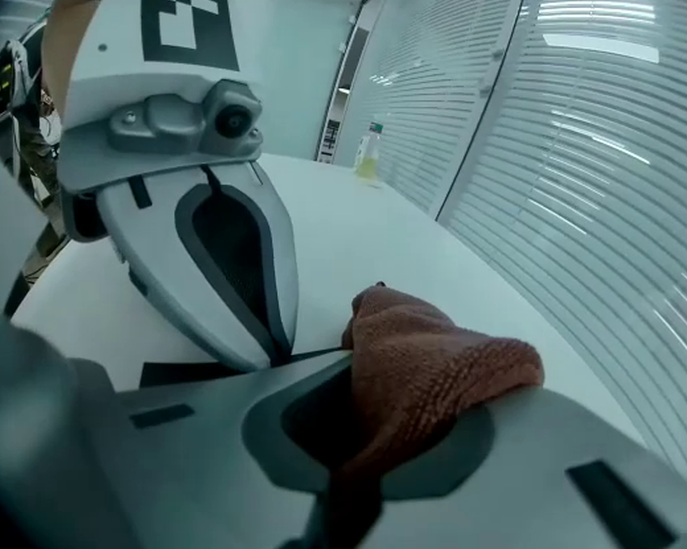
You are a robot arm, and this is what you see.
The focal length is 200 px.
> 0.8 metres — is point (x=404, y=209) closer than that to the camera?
Yes.
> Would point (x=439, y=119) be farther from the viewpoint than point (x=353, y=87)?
No.
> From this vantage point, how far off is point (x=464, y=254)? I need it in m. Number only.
0.311
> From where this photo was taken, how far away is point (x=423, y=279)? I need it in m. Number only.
0.228
